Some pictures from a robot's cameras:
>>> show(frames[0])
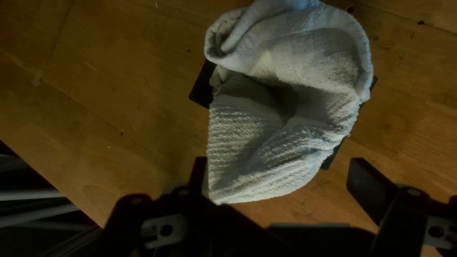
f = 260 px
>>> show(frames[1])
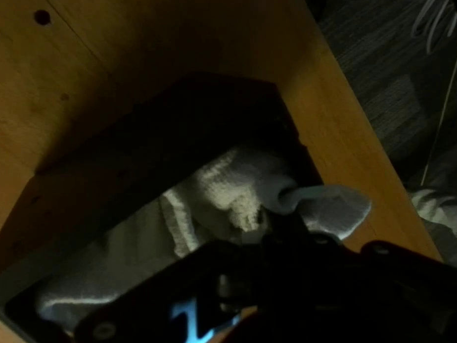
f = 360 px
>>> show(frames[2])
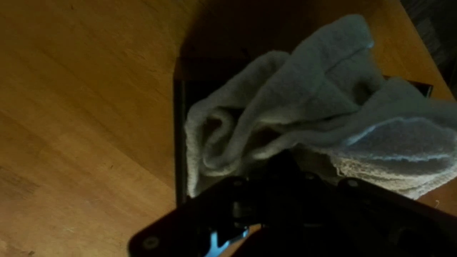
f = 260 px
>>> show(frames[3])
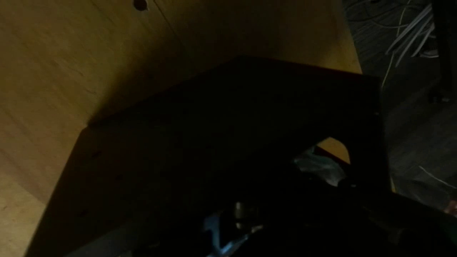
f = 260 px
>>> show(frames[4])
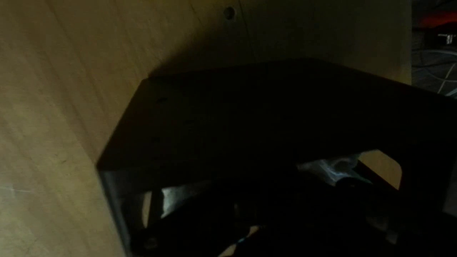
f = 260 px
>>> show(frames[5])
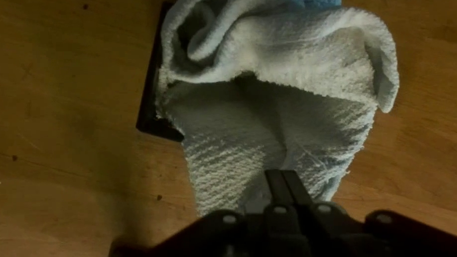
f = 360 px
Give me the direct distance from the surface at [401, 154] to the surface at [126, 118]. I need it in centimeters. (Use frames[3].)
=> 197.9
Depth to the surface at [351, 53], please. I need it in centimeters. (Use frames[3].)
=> 25.2
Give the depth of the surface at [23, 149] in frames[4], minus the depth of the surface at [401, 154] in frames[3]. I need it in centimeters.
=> -153.2
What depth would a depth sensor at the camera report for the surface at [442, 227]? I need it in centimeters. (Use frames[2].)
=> 9.2
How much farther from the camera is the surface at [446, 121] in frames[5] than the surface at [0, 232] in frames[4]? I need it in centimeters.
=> 14.2
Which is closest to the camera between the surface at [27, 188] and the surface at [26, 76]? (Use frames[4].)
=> surface at [26, 76]
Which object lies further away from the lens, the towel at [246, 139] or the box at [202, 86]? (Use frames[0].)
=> box
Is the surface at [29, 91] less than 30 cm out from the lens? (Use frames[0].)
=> No.
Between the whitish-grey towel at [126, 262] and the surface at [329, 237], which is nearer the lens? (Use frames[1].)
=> surface at [329, 237]
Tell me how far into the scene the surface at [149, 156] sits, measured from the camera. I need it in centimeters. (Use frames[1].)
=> 14.8
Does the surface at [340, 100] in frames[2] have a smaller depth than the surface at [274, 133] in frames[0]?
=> Yes.
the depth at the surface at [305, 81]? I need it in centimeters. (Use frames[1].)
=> 28.6
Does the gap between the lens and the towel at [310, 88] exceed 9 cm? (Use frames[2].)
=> Yes.
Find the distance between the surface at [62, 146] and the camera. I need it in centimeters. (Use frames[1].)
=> 24.4
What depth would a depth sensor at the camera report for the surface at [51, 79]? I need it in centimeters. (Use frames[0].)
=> 48.4
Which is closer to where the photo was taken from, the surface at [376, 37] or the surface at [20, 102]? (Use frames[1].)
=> surface at [20, 102]
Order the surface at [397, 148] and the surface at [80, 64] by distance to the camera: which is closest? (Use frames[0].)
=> surface at [397, 148]
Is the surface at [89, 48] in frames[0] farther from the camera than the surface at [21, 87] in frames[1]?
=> Yes.
